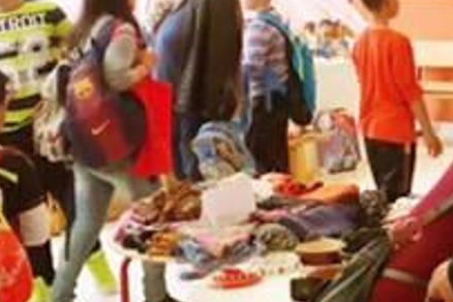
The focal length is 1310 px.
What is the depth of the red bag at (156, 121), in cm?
452.7
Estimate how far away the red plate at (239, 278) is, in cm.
326.6
